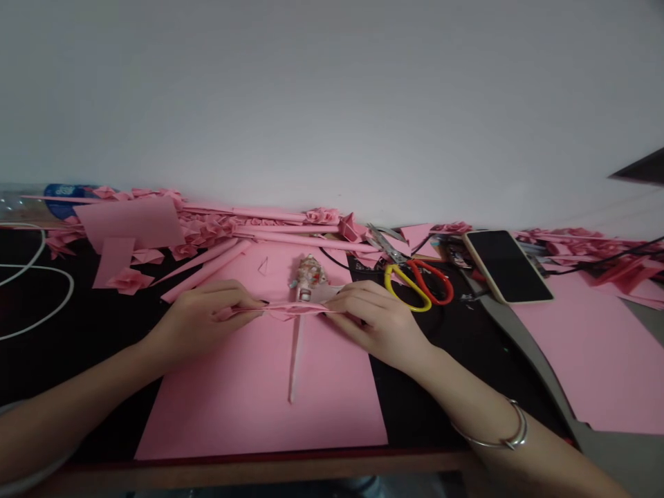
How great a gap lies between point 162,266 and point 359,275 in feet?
0.964

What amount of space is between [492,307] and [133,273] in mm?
515

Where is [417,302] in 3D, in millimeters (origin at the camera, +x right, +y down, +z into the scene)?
(123, 107, 351)

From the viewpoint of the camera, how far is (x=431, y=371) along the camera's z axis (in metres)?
0.218

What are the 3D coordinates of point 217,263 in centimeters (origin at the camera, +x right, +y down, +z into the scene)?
(-16.2, 2.7, 28.6)

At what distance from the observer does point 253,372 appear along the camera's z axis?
0.717ft

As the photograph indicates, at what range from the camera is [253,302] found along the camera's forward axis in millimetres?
209

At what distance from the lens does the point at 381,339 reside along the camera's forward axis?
0.210 metres

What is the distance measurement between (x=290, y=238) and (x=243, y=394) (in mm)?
267

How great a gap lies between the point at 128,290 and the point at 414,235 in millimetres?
467

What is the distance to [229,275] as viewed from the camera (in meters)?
0.282

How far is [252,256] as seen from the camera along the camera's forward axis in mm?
317

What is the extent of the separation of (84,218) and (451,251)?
0.581 m

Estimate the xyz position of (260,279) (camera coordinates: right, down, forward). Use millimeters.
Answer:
(-102, 57, 297)

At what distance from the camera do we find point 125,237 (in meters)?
0.247

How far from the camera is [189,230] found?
26.9cm

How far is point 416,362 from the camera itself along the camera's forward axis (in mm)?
214
